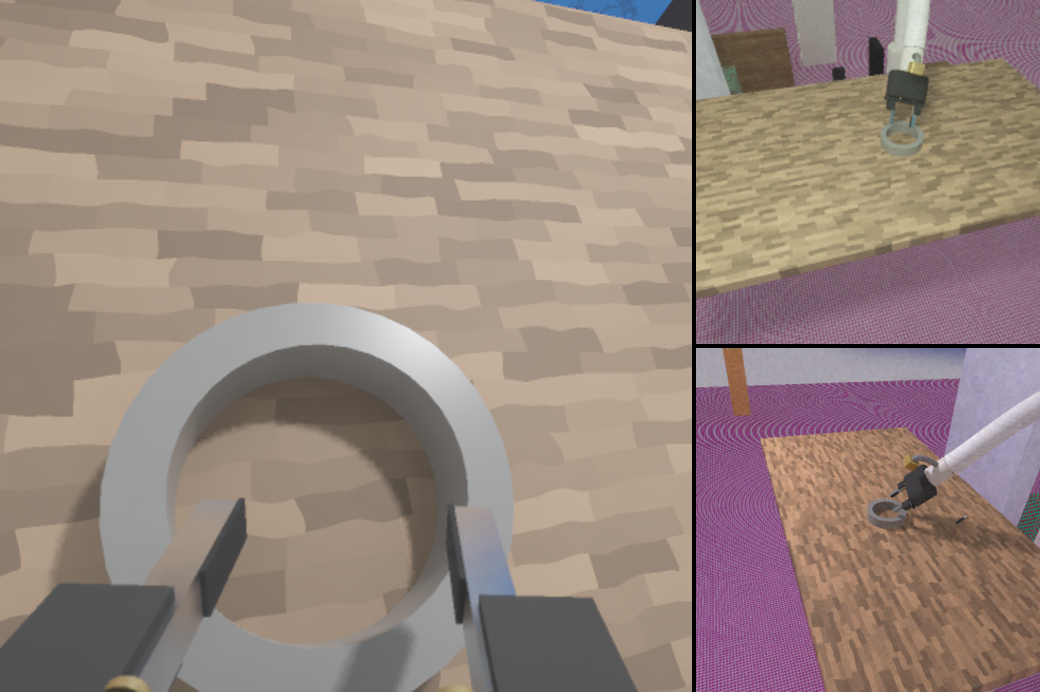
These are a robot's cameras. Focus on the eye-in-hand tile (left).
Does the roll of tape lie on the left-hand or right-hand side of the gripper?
Left.
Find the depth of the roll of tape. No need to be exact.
15 cm.
